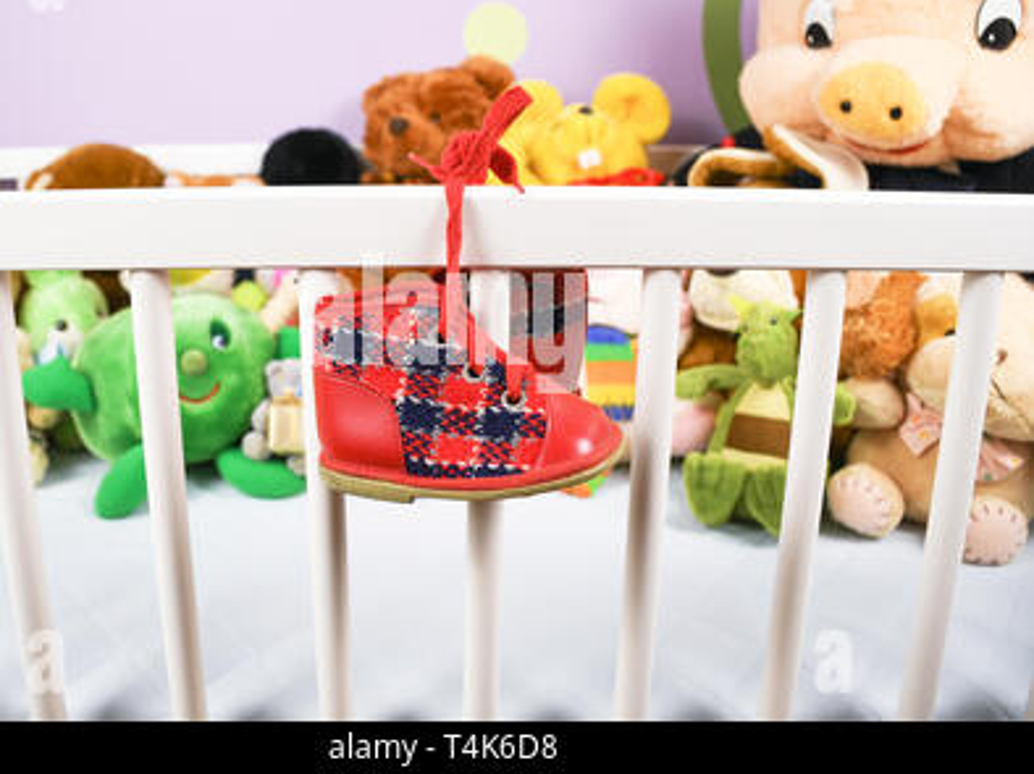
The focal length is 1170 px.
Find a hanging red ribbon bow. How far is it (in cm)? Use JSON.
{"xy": [455, 182], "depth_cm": 52.4}
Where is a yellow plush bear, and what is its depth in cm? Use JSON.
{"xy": [589, 135], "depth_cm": 97.7}
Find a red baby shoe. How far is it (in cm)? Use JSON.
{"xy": [450, 376], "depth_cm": 51.7}
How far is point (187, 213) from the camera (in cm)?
53.1
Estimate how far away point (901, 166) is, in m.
0.880
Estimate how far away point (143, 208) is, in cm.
53.1
